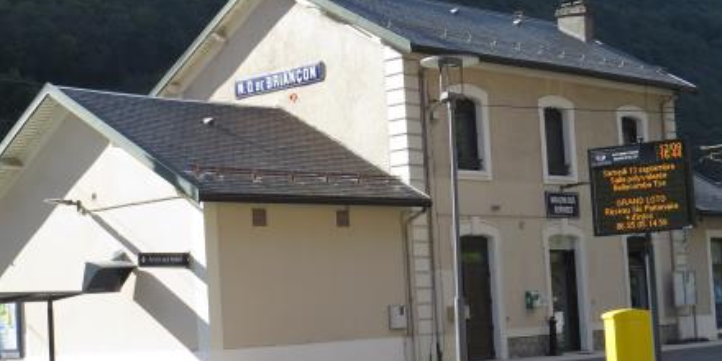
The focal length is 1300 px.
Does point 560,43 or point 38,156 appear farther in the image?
point 560,43

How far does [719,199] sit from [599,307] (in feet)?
25.5

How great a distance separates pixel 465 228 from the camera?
25852 mm

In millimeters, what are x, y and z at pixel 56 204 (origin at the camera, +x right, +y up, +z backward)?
(-5525, -431, -23445)

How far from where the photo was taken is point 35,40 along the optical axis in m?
68.7

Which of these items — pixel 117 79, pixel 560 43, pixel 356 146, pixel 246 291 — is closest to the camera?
pixel 246 291

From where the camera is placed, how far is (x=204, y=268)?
20545 mm

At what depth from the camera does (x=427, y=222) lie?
975 inches

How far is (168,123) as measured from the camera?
2332cm

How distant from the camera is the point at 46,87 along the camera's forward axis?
22565mm

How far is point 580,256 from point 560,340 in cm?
199

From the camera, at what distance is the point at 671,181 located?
1868 centimetres

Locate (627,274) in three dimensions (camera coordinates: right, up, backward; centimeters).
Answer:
(611, -217, -3009)

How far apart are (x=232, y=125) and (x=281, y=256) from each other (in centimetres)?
388

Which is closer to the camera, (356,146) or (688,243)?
(356,146)

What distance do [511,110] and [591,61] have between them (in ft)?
13.6

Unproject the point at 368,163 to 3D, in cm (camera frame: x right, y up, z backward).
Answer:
(14, 34, -2548)

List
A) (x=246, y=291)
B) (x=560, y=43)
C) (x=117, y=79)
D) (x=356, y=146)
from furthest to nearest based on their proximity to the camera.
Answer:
(x=117, y=79) > (x=560, y=43) > (x=356, y=146) > (x=246, y=291)

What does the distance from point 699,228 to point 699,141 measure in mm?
47267

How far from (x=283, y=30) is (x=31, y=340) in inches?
319

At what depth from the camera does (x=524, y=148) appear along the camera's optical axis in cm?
2768

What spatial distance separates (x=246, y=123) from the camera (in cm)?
2517

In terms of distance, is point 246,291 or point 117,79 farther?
point 117,79
